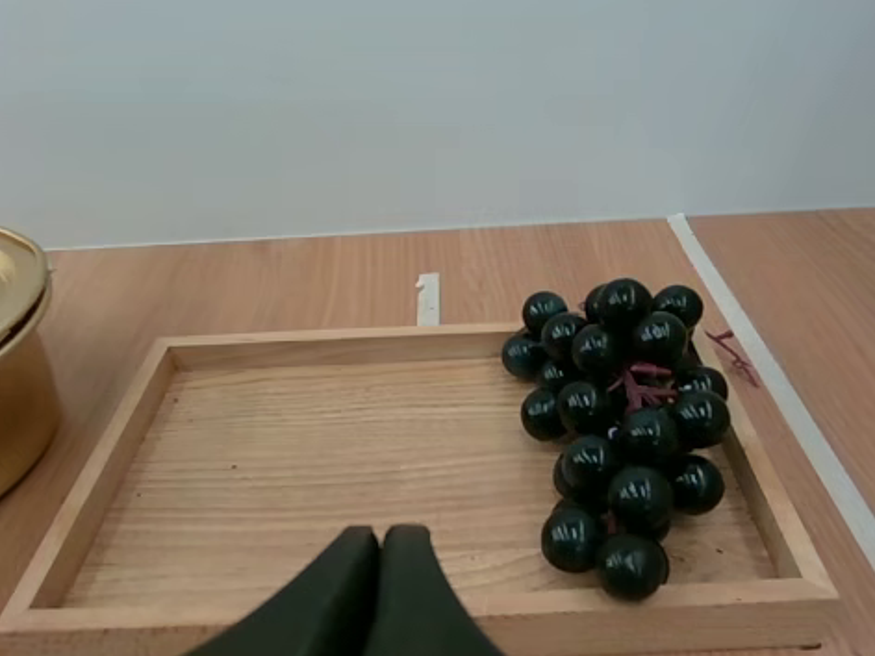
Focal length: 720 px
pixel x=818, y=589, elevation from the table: 2.4 cm
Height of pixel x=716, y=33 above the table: 11.3 cm
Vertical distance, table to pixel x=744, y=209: 0.0 cm
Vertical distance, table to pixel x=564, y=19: 12.5 cm
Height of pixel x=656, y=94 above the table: 8.1 cm
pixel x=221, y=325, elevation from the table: 0.0 cm
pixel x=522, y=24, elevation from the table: 12.4 cm
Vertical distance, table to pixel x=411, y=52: 11.2 cm
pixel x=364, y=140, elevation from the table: 6.2 cm
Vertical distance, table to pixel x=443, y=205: 1.6 cm
